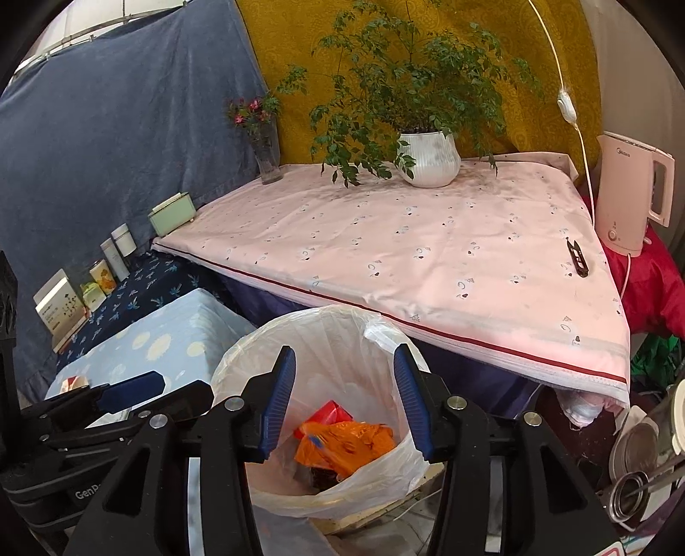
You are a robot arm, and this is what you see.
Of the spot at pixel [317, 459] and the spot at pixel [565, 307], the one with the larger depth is the spot at pixel [317, 459].
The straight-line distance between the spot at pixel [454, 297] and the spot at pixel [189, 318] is 44 cm.
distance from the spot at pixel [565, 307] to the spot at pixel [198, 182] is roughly 131 cm
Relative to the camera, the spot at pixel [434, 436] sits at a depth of 7 cm.
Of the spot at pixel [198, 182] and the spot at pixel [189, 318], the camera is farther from the spot at pixel [198, 182].
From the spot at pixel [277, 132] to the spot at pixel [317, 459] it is 122 cm.
